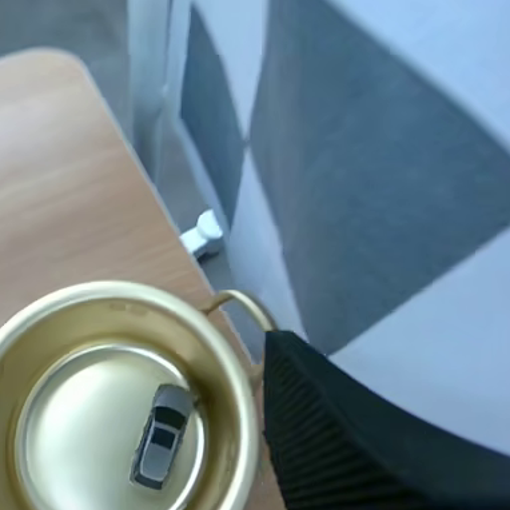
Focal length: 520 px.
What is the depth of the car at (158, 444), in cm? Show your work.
Real span ≈ 5.6 cm
Opposite edges: (145, 487), (178, 387)
Span in the image = √((178 - 145)² + (487 - 387)²) = 105 px
Distance = focal length · real span / span in the image = 520 · 5.6 / 105 = 27.7 cm
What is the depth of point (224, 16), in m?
0.351
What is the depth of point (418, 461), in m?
0.062
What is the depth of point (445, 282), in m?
0.221
